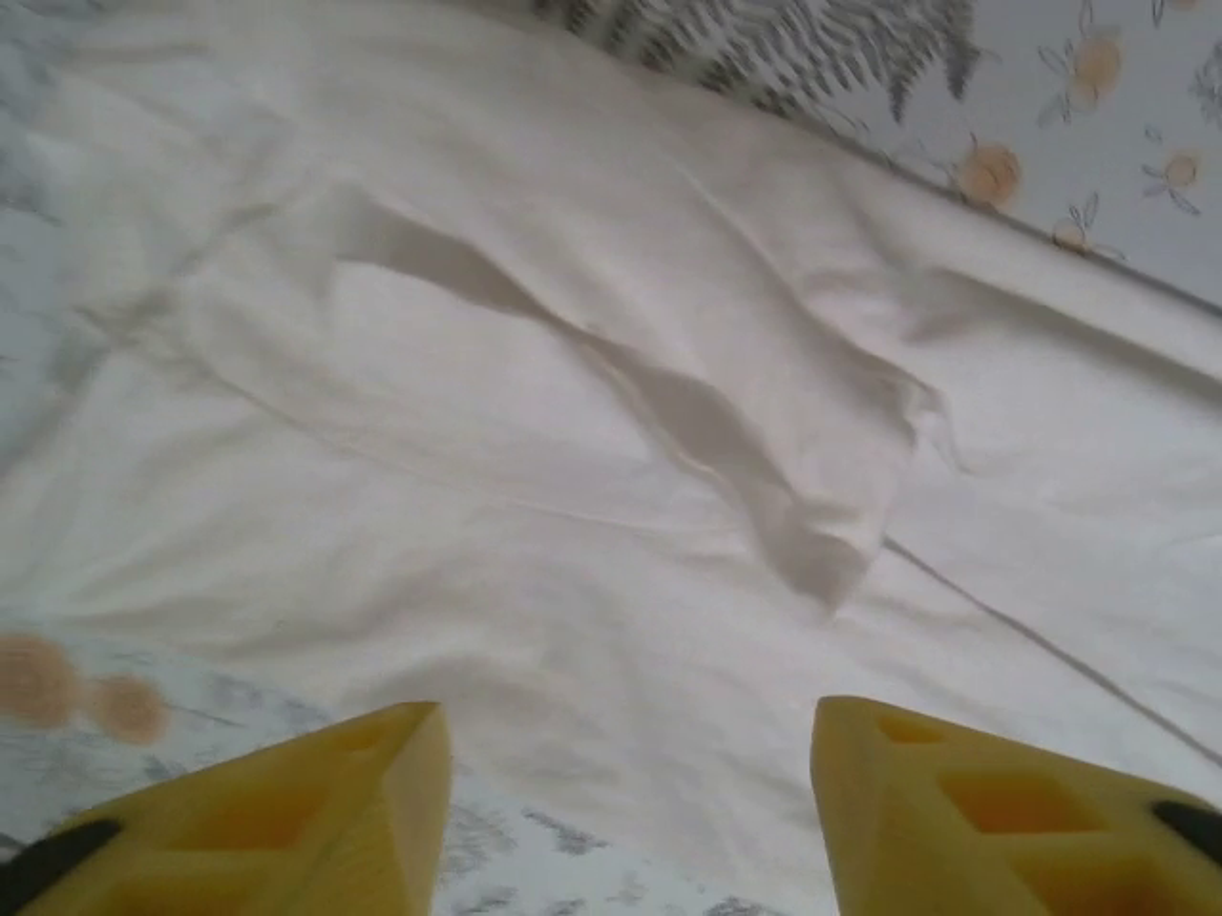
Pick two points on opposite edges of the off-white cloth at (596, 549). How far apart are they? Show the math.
Real span ≈ 24.7 cm
Edge pixels: (505, 781), (766, 119)
Span in the image = √((766 - 505)² + (781 - 119)²) = 712 px
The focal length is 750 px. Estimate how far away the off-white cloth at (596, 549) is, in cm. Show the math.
Depth = focal length × real span / span in the image = 750 × 24.7 / 712 = 26.0 cm
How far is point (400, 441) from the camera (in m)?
0.258
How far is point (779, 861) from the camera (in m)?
0.273
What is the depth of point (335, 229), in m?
0.248
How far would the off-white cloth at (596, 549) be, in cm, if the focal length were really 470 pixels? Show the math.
Depth = focal length × real span / span in the image = 470 × 24.7 / 712 = 16.3 cm
